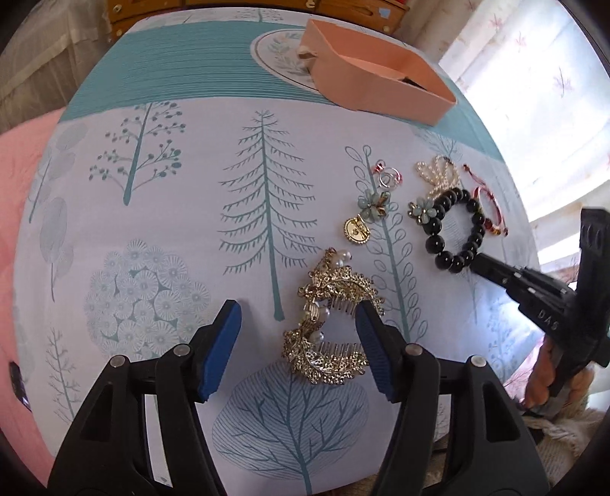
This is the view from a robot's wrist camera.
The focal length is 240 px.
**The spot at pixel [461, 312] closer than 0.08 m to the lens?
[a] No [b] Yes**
[a]

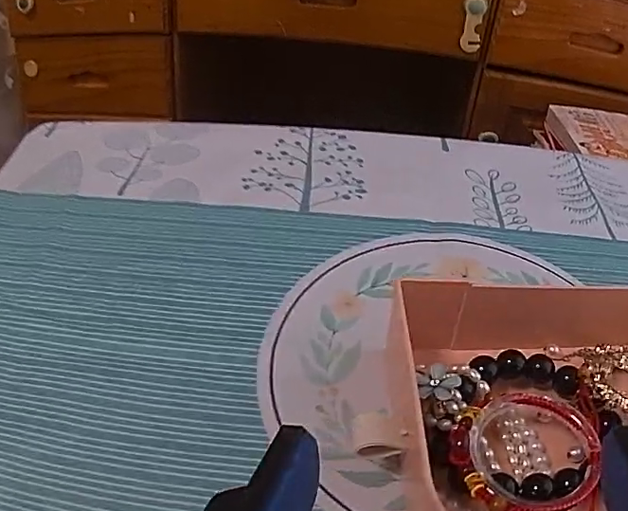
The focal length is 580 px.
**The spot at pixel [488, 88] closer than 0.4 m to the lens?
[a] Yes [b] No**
[b]

